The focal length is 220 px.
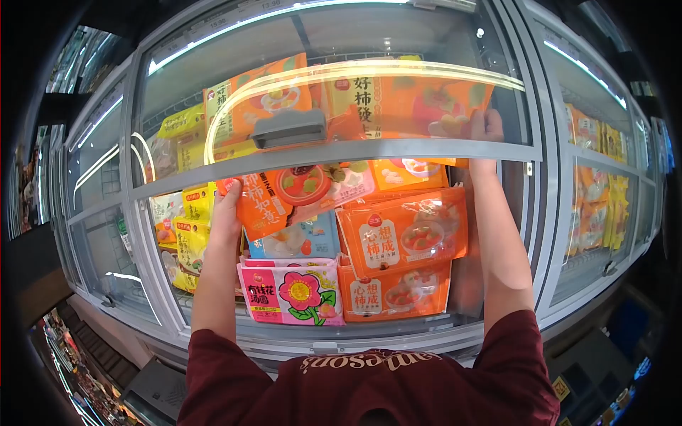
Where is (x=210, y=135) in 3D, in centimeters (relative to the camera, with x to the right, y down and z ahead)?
(-31.4, -20.6, 41.6)

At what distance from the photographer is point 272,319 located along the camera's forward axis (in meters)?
0.52

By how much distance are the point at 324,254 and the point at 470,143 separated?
1.301ft

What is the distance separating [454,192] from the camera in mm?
403

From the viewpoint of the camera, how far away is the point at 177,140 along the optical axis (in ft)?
1.68

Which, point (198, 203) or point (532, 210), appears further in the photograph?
point (198, 203)

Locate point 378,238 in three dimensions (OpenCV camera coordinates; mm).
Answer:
(68, 32, 440)

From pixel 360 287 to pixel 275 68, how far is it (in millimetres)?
525

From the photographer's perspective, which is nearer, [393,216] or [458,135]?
[458,135]

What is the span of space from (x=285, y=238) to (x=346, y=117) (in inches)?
12.55

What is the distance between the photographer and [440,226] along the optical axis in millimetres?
418

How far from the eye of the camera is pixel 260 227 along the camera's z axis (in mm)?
390

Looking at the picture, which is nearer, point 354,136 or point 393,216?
point 354,136

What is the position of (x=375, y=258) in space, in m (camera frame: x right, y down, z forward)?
(0.064, 0.073, 0.449)

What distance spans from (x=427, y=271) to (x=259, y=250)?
41.1cm

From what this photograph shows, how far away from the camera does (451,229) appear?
41.7 centimetres

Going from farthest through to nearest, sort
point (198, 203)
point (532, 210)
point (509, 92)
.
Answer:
point (198, 203) > point (532, 210) > point (509, 92)

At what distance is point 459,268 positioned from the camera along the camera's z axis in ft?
1.56

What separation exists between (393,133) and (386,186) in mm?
135

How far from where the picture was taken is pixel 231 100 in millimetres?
391

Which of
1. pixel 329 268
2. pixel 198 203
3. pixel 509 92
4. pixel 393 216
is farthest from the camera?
pixel 198 203

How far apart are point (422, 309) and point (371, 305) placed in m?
0.13

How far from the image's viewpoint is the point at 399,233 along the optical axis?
432 mm
